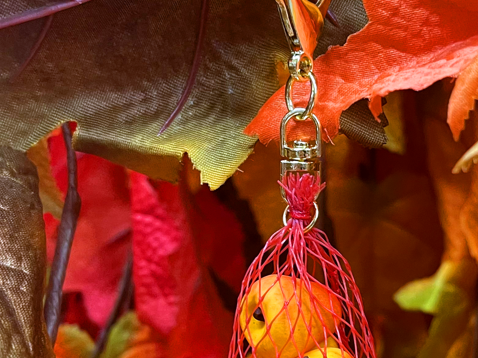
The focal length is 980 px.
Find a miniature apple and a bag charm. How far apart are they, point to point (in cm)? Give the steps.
Miniature apple: at (287, 317), depth ≈ 21.3 cm
Bag charm: at (302, 304), depth ≈ 21.6 cm
Offset across the image ≈ 0.4 cm
Depth offset = 21.6 − 21.3 = 0.3 cm
Total distance = √(offset across the image² + depth offset²) = √(0.4² + 0.3²) = 0.5 cm
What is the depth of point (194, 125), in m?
0.240
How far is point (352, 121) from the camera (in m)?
0.234
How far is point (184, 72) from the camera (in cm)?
24.4
